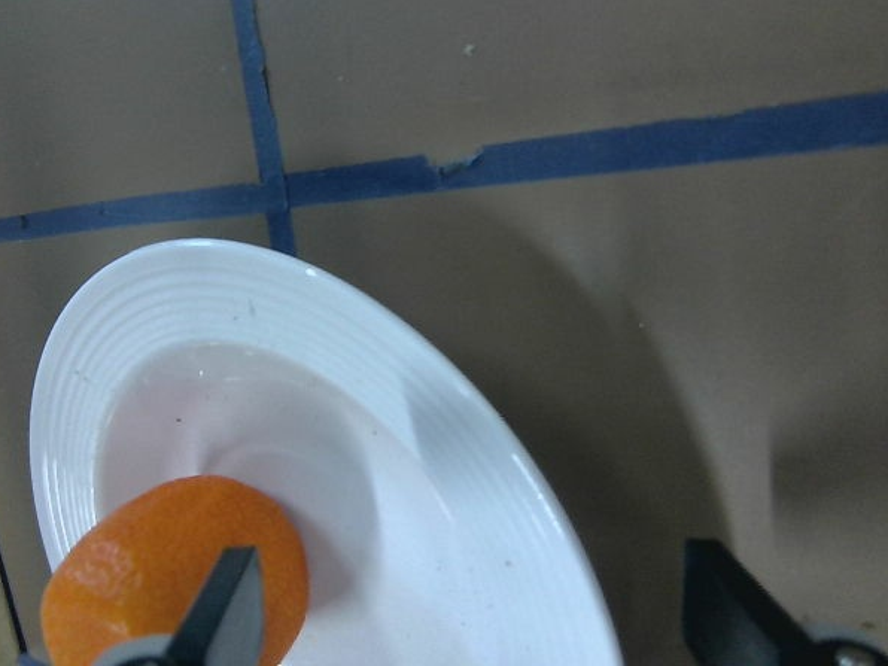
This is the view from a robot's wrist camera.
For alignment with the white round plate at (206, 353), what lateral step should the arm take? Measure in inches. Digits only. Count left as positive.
2.9

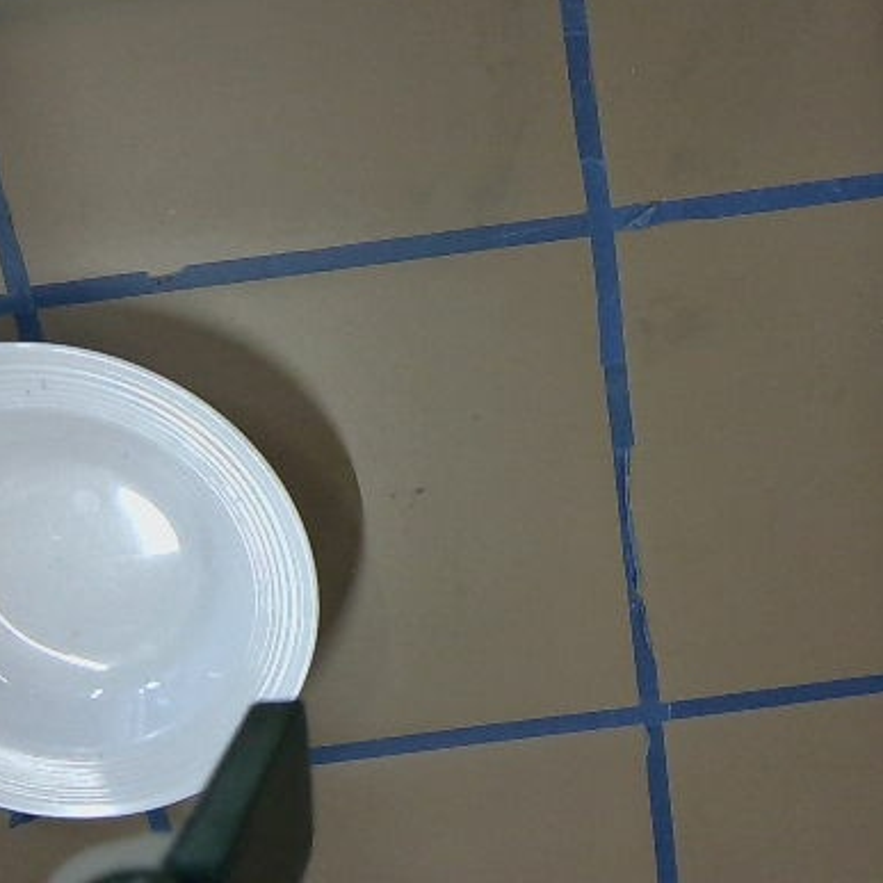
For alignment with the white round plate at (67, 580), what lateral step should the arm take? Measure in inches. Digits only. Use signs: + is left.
8.9

